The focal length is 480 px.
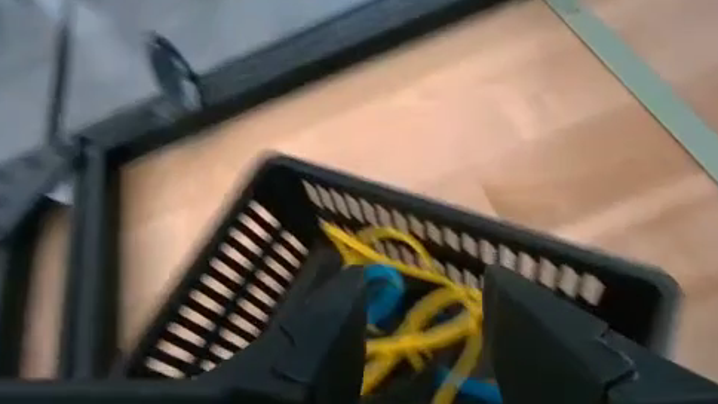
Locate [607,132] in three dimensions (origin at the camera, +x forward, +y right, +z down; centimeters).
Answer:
(22.1, 11.7, -3.3)

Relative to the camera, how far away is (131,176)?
0.975ft

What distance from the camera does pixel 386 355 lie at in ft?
0.549

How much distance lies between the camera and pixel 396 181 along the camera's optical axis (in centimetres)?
24.0

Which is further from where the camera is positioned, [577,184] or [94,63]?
[94,63]

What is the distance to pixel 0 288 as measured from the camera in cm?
25.3

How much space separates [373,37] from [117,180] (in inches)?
6.85

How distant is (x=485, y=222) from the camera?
0.157 metres

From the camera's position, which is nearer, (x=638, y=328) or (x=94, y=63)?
(x=638, y=328)

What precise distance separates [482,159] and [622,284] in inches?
4.19

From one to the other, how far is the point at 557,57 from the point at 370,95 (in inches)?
4.09

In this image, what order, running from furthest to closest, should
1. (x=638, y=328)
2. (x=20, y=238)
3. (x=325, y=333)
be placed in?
(x=20, y=238) → (x=638, y=328) → (x=325, y=333)

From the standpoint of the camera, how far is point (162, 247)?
0.261m

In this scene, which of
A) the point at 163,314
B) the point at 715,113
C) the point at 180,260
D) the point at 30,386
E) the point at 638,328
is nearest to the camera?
the point at 30,386

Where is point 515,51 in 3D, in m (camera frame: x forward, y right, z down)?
(0.263, 0.087, -0.084)

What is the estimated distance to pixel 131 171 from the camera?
0.299 metres

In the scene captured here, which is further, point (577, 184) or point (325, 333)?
point (577, 184)

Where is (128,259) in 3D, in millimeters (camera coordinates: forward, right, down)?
(264, -124, 31)

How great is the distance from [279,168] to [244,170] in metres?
0.086

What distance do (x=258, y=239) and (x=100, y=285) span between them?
3.82 inches

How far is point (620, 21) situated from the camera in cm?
25.3

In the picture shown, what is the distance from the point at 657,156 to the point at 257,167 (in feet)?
0.574

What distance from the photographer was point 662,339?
12.4 cm
